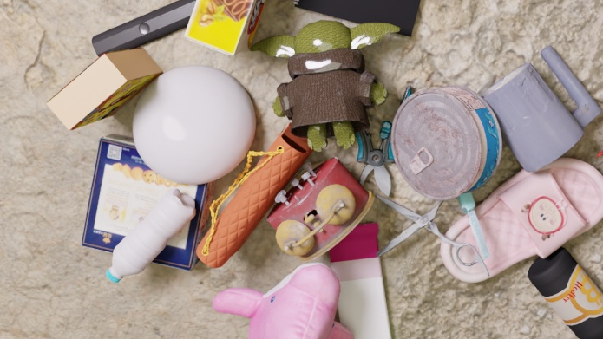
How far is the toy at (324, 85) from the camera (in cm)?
93.4
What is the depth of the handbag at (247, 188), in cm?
95.5
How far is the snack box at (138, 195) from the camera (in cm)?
99.8
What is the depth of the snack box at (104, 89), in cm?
93.6
